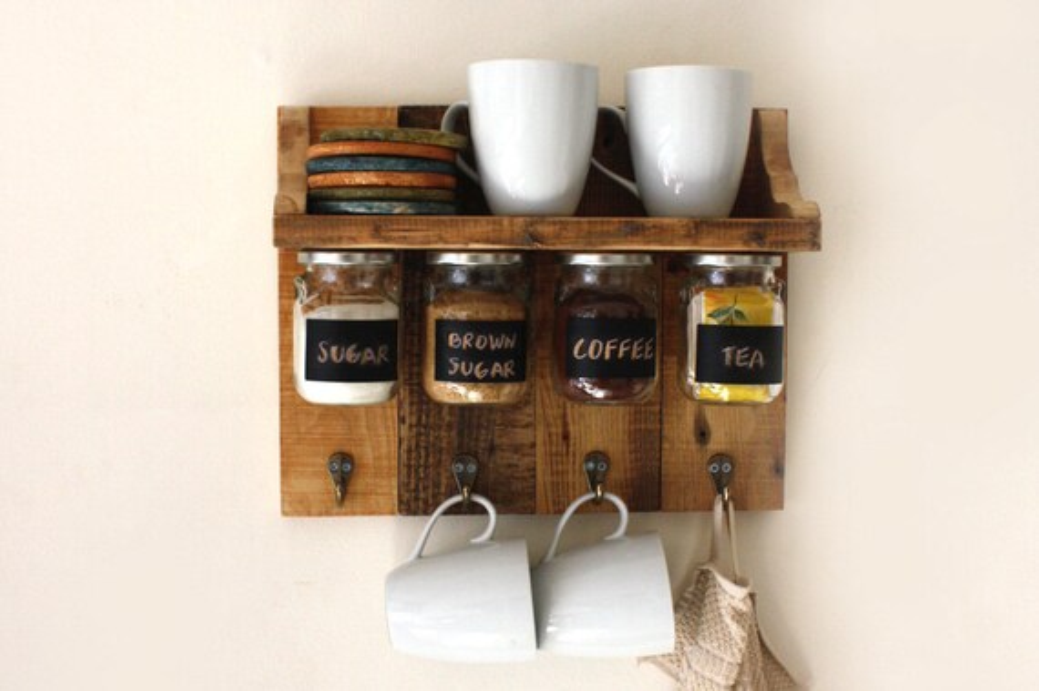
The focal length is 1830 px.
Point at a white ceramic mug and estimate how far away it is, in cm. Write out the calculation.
Pixel: (463, 598)
Edges: (387, 613), (529, 586)
Span in pixels = √((529 - 387)² + (613 - 586)²) = 145 px
Actual span ≈ 10.4 cm
Distance = focal length · actual span / span in pixels = 1830 · 10.4 / 145 = 131.3 cm
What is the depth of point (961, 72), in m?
1.42
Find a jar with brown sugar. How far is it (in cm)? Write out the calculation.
Pixel: (476, 327)
Edges: (474, 403), (476, 254)
Span in pixels = √((476 - 474)² + (403 - 254)²) = 149 px
Actual span ≈ 10.6 cm
Distance = focal length · actual span / span in pixels = 1830 · 10.6 / 149 = 130.2 cm
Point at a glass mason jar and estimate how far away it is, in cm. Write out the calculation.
Pixel: (347, 327)
Edges: (343, 403), (349, 252)
Span in pixels = √((349 - 343)² + (403 - 252)²) = 151 px
Actual span ≈ 10.7 cm
Distance = focal length · actual span / span in pixels = 1830 · 10.7 / 151 = 129.7 cm
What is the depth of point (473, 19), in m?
1.39
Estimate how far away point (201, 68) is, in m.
1.38
